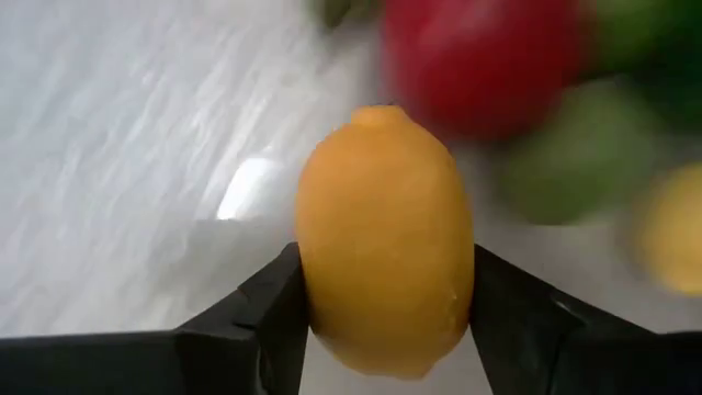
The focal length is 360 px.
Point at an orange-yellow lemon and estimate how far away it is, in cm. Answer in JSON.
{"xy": [384, 241], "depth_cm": 8.3}
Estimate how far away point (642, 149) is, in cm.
13.7
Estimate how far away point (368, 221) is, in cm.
8.3
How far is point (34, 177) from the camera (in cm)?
14.0
